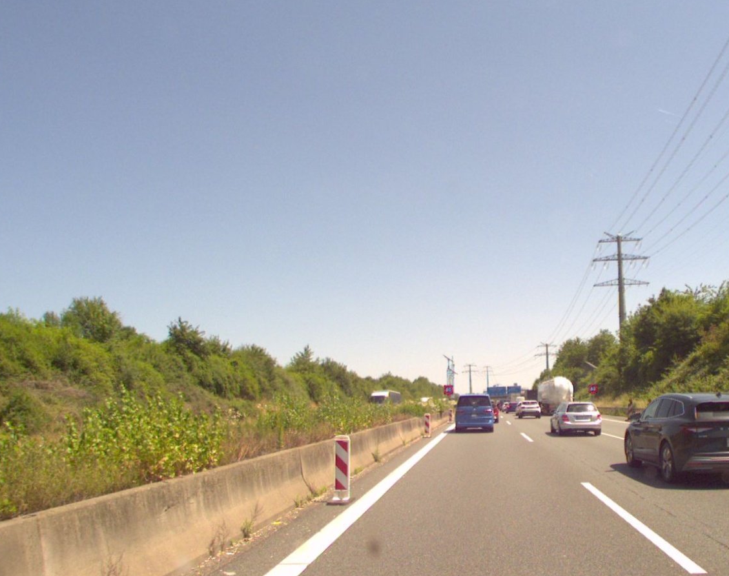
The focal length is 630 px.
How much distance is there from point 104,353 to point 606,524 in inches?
1887

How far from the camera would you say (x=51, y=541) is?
4.46 m

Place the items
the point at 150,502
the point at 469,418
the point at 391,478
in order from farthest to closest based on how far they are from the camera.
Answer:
the point at 469,418 → the point at 391,478 → the point at 150,502

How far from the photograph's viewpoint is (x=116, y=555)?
5042 mm

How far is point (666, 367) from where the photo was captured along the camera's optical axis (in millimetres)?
60555

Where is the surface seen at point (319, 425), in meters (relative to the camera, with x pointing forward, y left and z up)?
(13.95, 0.92, -3.02)

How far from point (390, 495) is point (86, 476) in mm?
5431

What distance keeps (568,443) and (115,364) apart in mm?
39007

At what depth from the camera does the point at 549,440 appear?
873 inches

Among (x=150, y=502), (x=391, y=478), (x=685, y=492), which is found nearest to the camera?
(x=150, y=502)

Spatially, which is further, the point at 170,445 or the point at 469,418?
the point at 469,418

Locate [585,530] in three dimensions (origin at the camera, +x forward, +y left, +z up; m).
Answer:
(6.56, -2.54, -2.72)

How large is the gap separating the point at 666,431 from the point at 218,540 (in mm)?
7338

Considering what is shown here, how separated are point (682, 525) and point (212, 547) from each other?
519 cm

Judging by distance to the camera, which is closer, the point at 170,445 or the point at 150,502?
the point at 150,502

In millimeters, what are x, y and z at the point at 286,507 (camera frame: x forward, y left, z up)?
(8825, 1074, -3080)

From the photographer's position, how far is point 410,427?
24.7 meters

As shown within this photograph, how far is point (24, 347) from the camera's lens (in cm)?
4274

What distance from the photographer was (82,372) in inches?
1837

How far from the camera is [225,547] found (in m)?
6.51

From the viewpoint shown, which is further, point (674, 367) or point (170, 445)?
point (674, 367)

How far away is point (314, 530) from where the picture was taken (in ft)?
23.9

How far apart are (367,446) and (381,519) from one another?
784cm
